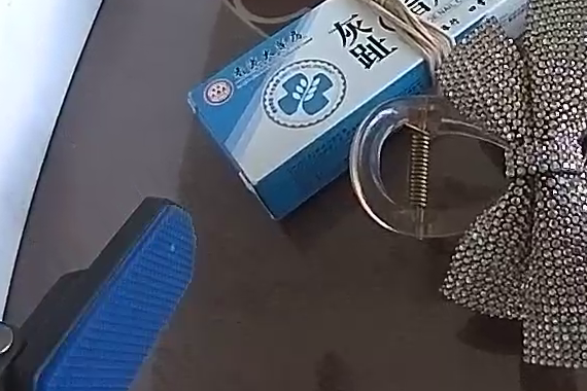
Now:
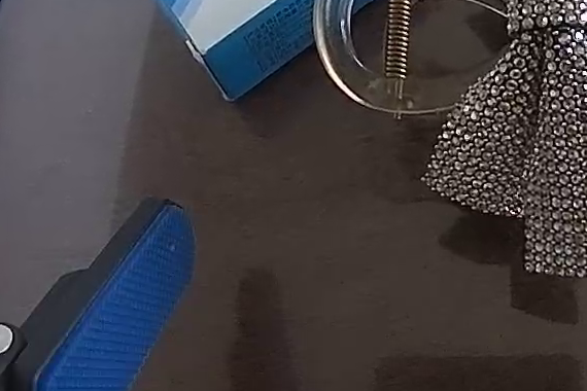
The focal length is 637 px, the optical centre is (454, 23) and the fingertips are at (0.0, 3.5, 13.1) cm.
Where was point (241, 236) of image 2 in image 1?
[292, 332]
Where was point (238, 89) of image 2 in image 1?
[283, 210]
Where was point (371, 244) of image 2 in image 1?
[400, 339]
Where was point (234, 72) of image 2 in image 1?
[280, 198]
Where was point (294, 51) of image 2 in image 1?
[330, 178]
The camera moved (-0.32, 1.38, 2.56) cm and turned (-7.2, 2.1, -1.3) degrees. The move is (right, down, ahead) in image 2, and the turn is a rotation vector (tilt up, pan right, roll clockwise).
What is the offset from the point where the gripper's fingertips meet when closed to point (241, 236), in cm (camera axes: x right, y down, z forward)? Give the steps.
In image 1: (292, 332)
Lens distortion: too large to triangulate
Estimated depth ≈ 13.0 cm
Right of the camera ≈ -4.7 cm
Down from the camera ≈ 4.7 cm
From the fingertips = (right, down, depth) - fingertips = (-4.7, 4.7, 13.0) - (0.0, 3.5, 13.1) = (-4.7, 1.2, -0.1) cm
Between the fingers? maybe
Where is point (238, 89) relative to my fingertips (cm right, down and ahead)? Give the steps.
In image 1: (283, 210)
Lens distortion: too large to triangulate
Estimated depth ≈ 14.2 cm
Right of the camera ≈ -5.1 cm
Down from the camera ≈ 1.5 cm
From the fingertips = (right, down, depth) - fingertips = (-5.1, 1.5, 14.2) - (0.0, 3.5, 13.1) = (-5.1, -2.0, 1.1) cm
Between the fingers? no
